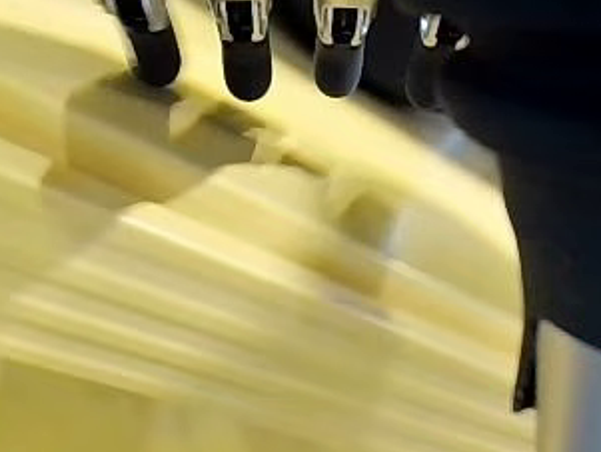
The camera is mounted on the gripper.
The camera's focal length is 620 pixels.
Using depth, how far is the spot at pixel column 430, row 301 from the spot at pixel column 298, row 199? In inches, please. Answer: They're about 1.6 inches apart.
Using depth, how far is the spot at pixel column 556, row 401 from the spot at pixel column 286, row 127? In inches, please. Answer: They're about 4.9 inches apart.
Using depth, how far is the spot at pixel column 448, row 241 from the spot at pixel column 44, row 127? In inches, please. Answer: They're about 4.7 inches apart.
